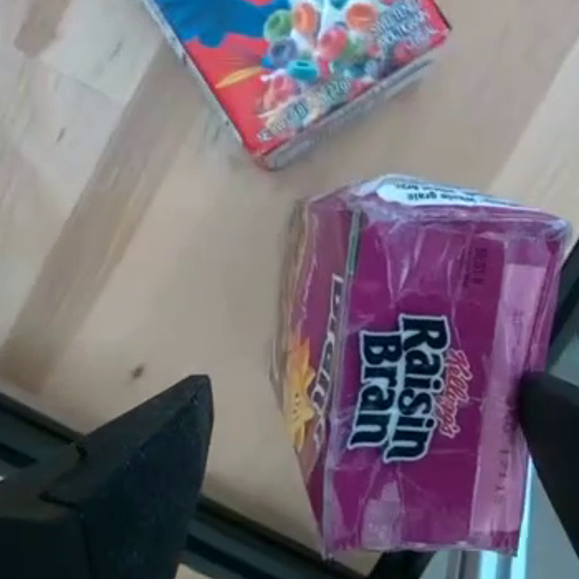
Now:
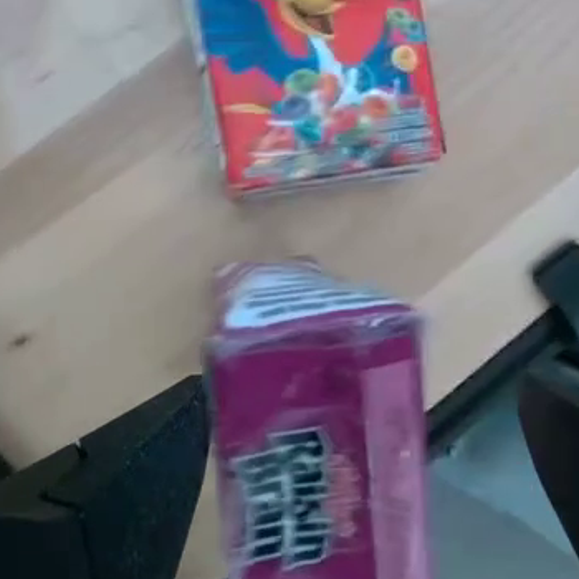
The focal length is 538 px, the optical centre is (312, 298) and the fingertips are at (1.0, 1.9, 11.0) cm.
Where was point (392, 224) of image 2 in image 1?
[429, 129]
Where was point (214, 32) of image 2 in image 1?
[180, 18]
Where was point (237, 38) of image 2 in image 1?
[203, 14]
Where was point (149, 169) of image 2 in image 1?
[181, 173]
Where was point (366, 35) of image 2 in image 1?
out of view
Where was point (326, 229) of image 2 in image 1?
[366, 163]
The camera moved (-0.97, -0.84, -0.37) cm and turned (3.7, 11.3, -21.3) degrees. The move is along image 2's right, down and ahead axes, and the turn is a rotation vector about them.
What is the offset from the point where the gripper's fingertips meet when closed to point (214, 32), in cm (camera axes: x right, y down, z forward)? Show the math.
Same point in image 1: (180, 18)
Lens distortion: small
Without the rotation = (180, 18) rotated by (-3.7, -11.3, 21.3) degrees = (180, -1)
Parallax in x = 180 - 214 = -34 px
Pixels from centre = 180 - 312 = -132 px
Depth = (focal length * move right - pixels from centre * move ahead) / parallax = (538 * (-0.97) - (-132) * (-0.37)) / (-34) = (-521.86 - 48.84) / (-34) = -570.7 / (-34) = 16.8 cm
Right of the camera = (x - centre x) * depth / focal length = (214 - 312) * 16.8 / 538 = -3.1 cm
Down from the camera = (y - centre y) * depth / focal length = (32 - 298) * 16.8 / 538 = -8.3 cm
From the fingertips = (right, down, depth) - fingertips = (-3.1, -8.3, 16.8) - (1.0, 1.9, 11.0) = (-4.1, -10.2, 5.8) cm
Between the fingers? no
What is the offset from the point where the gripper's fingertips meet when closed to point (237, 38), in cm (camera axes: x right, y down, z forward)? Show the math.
Same point in image 1: (203, 14)
Lens distortion: small
Without the rotation = (203, 14) rotated by (-3.7, -11.3, 21.3) degrees = (203, 7)
Parallax in x = 203 - 237 = -34 px
Pixels from centre = 203 - 312 = -109 px
Depth = (focal length * move right - pixels from centre * move ahead) / parallax = (538 * (-0.97) - (-109) * (-0.37)) / (-34) = (-521.86 - 40.33) / (-34) = -562.19 / (-34) = 16.5 cm
Right of the camera = (x - centre x) * depth / focal length = (237 - 312) * 16.5 / 538 = -2.3 cm
Down from the camera = (y - centre y) * depth / focal length = (38 - 298) * 16.5 / 538 = -8.0 cm
From the fingertips = (right, down, depth) - fingertips = (-2.3, -8.0, 16.5) - (1.0, 1.9, 11.0) = (-3.3, -9.9, 5.5) cm
Between the fingers? no
